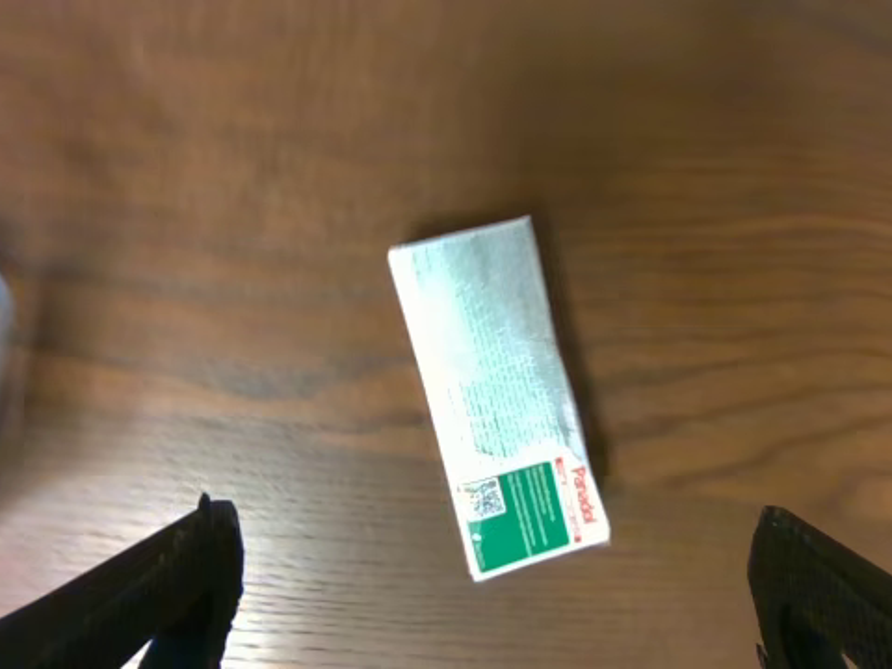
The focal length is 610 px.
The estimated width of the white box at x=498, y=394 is 4.8 centimetres.
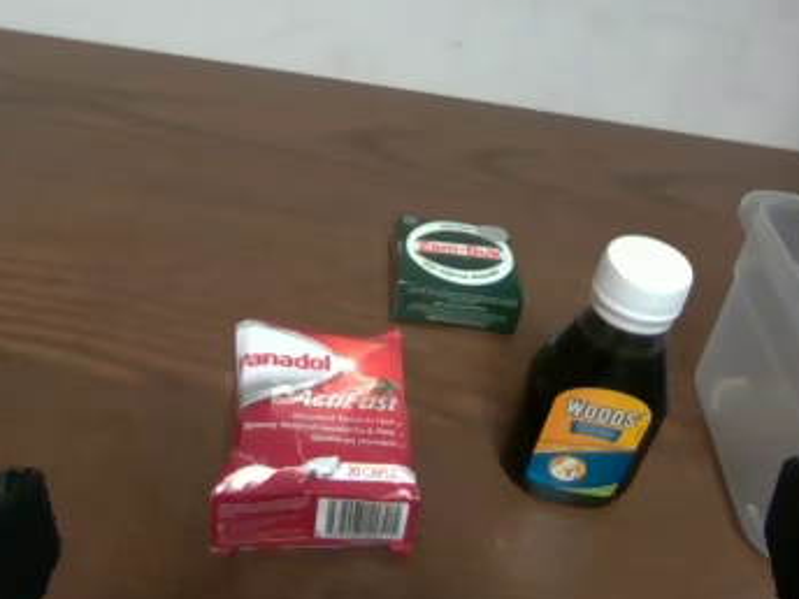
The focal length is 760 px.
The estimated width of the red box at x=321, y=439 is 6.0 centimetres.
